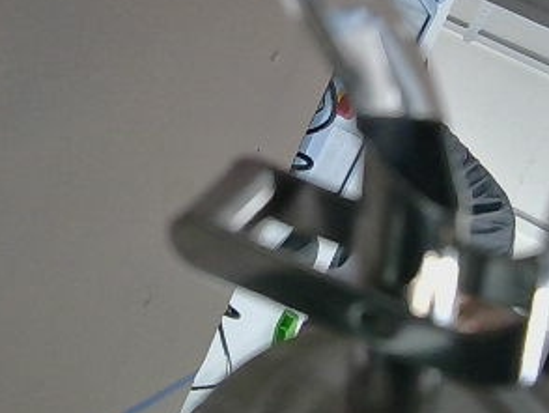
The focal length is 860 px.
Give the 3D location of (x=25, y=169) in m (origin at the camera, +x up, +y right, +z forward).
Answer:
(0.016, -0.109, 0.378)

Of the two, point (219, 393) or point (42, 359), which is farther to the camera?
point (42, 359)

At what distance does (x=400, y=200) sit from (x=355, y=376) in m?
0.039

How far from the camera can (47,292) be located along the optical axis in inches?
17.81

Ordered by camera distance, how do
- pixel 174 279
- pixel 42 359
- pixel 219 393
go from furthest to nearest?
pixel 174 279 → pixel 42 359 → pixel 219 393

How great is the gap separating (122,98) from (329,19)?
264 mm

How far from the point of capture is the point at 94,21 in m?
0.365

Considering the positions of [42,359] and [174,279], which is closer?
[42,359]

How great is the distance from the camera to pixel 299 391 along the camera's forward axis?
0.600ft

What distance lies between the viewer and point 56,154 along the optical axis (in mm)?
394

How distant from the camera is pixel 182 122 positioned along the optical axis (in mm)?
484

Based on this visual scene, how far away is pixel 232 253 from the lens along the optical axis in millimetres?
162

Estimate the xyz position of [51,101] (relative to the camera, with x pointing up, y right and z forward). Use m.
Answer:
(0.045, -0.096, 0.369)

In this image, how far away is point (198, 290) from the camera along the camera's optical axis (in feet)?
2.132

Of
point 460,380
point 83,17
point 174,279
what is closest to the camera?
point 460,380

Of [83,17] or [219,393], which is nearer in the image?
[219,393]

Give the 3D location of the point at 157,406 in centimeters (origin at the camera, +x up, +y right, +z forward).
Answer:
(-15.8, -9.2, 70.3)

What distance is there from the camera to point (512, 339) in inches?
5.94

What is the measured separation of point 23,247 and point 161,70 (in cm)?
11.0

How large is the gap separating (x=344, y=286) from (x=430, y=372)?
25mm

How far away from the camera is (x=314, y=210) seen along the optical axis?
18.1 cm

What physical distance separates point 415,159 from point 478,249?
21 mm

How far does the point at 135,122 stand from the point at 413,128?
305 millimetres
